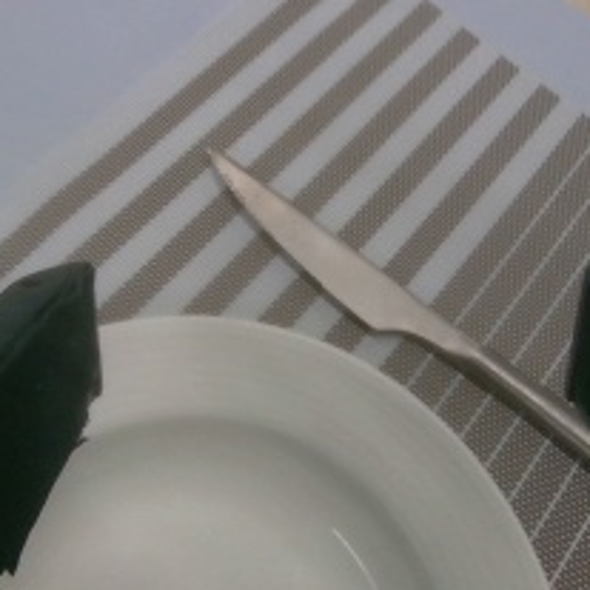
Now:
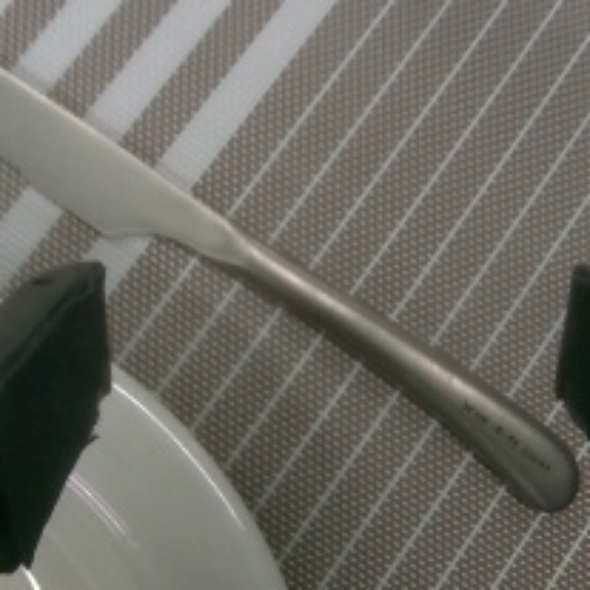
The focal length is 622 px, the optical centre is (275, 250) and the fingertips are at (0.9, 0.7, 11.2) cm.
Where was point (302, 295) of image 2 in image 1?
[506, 383]
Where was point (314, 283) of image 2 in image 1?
[514, 375]
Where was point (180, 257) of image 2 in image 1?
[421, 353]
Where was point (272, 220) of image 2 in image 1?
[482, 333]
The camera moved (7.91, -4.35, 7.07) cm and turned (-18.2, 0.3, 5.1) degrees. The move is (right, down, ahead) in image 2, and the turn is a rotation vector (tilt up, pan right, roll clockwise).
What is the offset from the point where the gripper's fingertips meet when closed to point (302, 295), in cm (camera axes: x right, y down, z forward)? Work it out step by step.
Same point in image 1: (506, 383)
Lens distortion: small
Corrected for the turn = (506, 383) rotated by (18.2, -0.3, -5.1) degrees = (502, 163)
Shift in x = 502 - 302 = 200 px
Pixels from centre = 502 - 275 = 227 px
Depth = (focal length * move right - pixels from centre * move ahead) / shift = (622 * 7.91 - 227 * 7.07) / 200 = (4920.02 - 1604.89) / 200 = 3315.13 / 200 = 16.6 cm
Right of the camera = (x - centre x) * depth / focal length = (302 - 275) * 16.6 / 622 = 0.7 cm
Down from the camera = (y - centre y) * depth / focal length = (295 - 250) * 16.6 / 622 = 1.2 cm
From the fingertips = (right, down, depth) - fingertips = (0.7, 1.2, 16.6) - (0.9, 0.7, 11.2) = (-0.2, 0.5, 5.4) cm
Is that point where the fingertips would close? no
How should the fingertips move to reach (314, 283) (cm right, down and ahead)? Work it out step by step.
Same point in image 1: (514, 375)
Lens distortion: small
Corrected for the turn = (514, 375) rotated by (18.2, -0.3, -5.1) degrees = (510, 154)
Shift in x = 510 - 314 = 196 px
Pixels from centre = 510 - 275 = 235 px
Depth = (focal length * move right - pixels from centre * move ahead) / shift = (622 * 7.91 - 235 * 7.07) / 196 = (4920.02 - 1661.45) / 196 = 3258.57 / 196 = 16.6 cm
Right of the camera = (x - centre x) * depth / focal length = (314 - 275) * 16.6 / 622 = 1.0 cm
Down from the camera = (y - centre y) * depth / focal length = (283 - 250) * 16.6 / 622 = 0.9 cm
From the fingertips = (right, down, depth) - fingertips = (1.0, 0.9, 16.6) - (0.9, 0.7, 11.2) = (0.1, 0.2, 5.4) cm
Is that point where the fingertips would close? no
